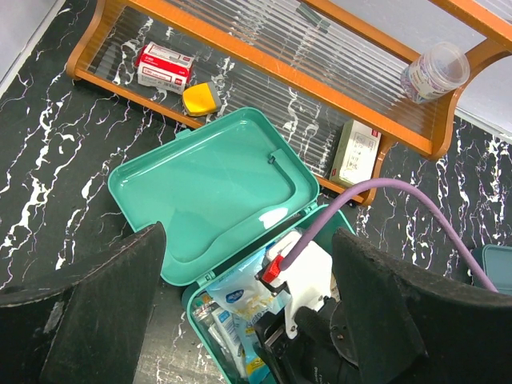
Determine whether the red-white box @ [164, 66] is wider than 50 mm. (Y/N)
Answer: Y
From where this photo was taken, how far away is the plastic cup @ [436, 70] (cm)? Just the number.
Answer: 37.2
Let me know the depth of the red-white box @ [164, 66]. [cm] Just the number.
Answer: 45.0
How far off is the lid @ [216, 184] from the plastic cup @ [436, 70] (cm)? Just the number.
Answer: 29.9
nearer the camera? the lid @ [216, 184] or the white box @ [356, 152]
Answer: lid
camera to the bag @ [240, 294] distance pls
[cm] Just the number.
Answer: 37.0
